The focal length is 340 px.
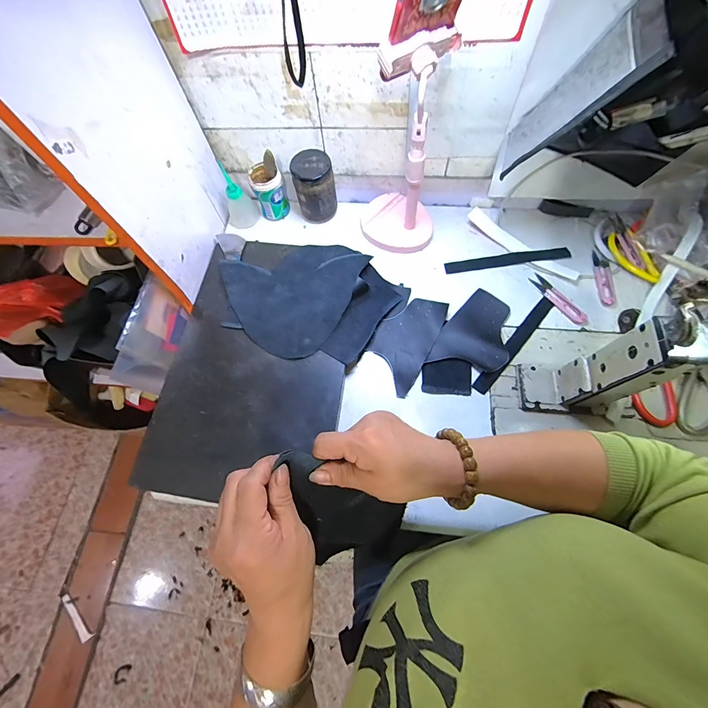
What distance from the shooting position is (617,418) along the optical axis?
0.452 meters

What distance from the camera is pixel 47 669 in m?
1.018

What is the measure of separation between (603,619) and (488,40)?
57.5 centimetres

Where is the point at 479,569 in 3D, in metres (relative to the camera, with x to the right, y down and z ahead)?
(0.090, 0.155, 0.243)

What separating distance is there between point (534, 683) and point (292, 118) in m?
0.663

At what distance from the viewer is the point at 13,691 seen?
3.335 feet

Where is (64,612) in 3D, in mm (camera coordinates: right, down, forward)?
(-923, 824, 1079)

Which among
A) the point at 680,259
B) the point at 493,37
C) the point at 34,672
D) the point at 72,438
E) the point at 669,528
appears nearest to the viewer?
the point at 669,528

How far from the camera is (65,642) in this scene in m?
1.037

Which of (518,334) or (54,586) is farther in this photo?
(54,586)

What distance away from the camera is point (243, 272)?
53.8 centimetres

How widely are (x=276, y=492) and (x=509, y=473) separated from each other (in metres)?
0.181

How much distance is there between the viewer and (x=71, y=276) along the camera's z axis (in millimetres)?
518

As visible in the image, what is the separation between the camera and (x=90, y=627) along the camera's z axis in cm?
106.5

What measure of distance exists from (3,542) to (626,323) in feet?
6.264

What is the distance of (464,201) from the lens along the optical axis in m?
0.611

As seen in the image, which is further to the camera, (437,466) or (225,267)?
(225,267)

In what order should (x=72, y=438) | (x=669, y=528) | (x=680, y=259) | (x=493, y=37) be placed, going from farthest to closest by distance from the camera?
1. (x=72, y=438)
2. (x=680, y=259)
3. (x=493, y=37)
4. (x=669, y=528)

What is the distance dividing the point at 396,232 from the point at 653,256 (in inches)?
15.62

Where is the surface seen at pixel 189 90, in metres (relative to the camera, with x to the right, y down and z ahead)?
(-0.238, -0.382, 0.490)

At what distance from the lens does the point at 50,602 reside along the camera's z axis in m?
1.100

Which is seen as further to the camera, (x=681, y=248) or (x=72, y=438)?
(x=72, y=438)

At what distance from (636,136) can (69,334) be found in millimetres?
898
